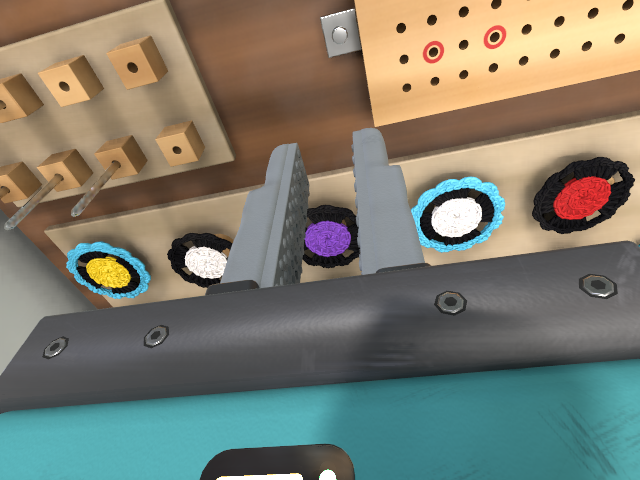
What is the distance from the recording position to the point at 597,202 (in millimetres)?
289

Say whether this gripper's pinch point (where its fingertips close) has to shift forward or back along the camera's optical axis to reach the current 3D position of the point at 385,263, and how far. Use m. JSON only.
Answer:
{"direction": "back", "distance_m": 0.064}

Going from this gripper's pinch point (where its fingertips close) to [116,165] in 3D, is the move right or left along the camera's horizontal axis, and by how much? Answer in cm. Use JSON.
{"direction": "left", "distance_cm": 14.7}

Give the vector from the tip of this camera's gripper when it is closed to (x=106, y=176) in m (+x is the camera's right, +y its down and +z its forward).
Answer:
(-0.148, -0.011, 0.109)

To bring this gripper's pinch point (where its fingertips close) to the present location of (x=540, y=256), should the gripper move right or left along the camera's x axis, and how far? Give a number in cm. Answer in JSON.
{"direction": "right", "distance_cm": 3.2}

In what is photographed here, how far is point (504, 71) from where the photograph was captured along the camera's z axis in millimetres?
229

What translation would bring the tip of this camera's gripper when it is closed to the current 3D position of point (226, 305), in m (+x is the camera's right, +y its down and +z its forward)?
(-0.021, 0.043, -0.080)

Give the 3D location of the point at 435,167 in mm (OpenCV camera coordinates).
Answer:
(88, -55, 291)

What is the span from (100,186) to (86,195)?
0.01 meters

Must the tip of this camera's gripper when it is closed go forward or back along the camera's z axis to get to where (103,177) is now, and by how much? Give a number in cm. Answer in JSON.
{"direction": "forward", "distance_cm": 10.6}

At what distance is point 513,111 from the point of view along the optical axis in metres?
0.27

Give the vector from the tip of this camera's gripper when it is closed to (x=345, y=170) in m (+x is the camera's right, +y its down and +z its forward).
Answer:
(0.016, -0.023, 0.149)

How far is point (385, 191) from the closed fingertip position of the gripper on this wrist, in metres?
0.05

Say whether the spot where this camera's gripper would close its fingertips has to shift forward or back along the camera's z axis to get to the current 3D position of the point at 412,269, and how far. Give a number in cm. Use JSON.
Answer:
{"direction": "back", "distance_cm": 8.3}

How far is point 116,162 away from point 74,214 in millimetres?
59

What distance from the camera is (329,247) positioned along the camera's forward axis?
0.32 m

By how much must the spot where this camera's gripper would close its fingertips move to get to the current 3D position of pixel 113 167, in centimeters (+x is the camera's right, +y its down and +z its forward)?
(-14.8, -1.9, 11.7)

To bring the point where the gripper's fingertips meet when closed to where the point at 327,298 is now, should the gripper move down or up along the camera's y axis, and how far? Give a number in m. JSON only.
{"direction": "down", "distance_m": 0.041}

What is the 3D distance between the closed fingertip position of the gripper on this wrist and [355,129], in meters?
0.14
